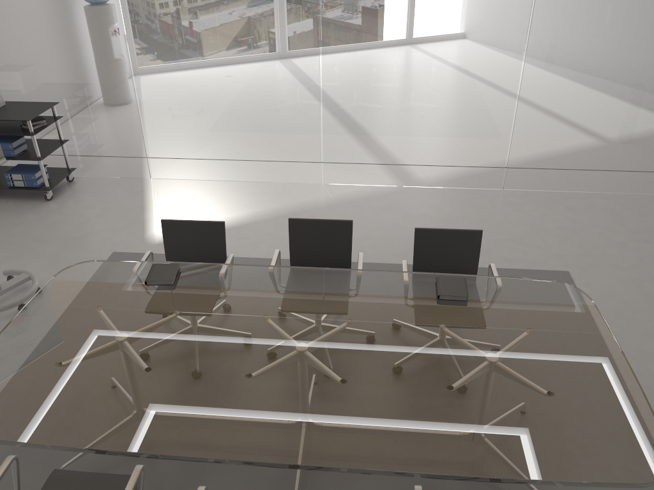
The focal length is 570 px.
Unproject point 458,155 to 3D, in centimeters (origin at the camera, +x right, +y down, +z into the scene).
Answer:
(133, -91, 573)

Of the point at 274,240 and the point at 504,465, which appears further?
the point at 274,240

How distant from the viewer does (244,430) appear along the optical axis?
90.4 inches

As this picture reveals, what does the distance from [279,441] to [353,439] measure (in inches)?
11.6

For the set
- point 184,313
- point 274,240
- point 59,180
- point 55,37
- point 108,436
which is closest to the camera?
point 108,436

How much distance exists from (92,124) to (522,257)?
4.47 meters

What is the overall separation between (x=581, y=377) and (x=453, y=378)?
1.88 ft

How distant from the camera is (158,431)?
2.30 m

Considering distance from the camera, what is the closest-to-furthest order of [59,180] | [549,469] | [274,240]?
[549,469] → [274,240] → [59,180]

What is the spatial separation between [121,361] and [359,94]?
3.71 meters

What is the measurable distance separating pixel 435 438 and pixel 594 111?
4284mm

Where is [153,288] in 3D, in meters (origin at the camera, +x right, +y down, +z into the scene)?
(-0.97, 0.24, 3.16)

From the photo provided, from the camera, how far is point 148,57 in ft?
18.1

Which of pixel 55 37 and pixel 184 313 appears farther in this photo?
pixel 55 37

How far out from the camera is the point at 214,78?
555 cm

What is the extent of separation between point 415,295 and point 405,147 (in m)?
2.95

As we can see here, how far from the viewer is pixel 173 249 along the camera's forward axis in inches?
147

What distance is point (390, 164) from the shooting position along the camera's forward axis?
5843mm

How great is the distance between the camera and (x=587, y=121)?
5.44 meters

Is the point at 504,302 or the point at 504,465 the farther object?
the point at 504,302

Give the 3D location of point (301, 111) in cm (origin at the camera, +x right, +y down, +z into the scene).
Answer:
(-25, -133, 564)

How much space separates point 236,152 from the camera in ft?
19.5

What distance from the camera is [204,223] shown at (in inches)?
144
